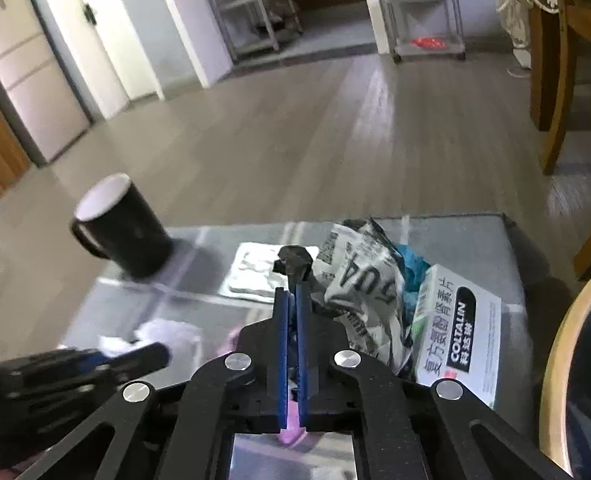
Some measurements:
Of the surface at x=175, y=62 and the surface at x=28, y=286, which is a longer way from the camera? surface at x=175, y=62
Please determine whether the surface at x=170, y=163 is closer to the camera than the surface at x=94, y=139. yes
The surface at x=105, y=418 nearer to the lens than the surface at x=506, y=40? yes
